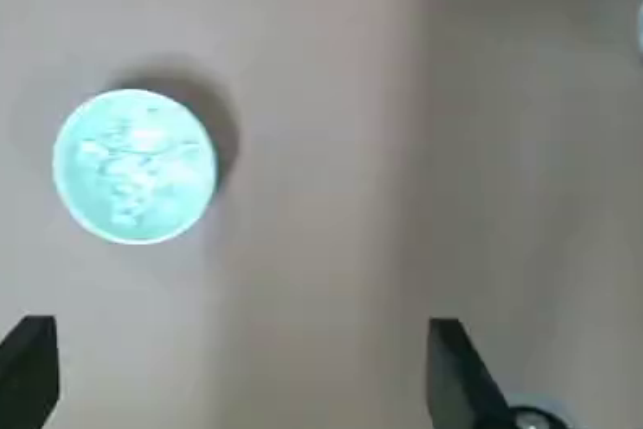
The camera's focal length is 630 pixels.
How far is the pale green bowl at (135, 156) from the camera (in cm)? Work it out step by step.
Actual span ≈ 14.0 cm
Opposite edges: (54, 166), (216, 166)
Apparent span = 216 − 54 = 162 px
Depth = focal length × actual span ÷ apparent span = 630 × 14.0 ÷ 162 = 54.4 cm
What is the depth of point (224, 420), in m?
0.624
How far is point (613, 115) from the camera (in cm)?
56.4
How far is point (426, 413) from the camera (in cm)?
61.2
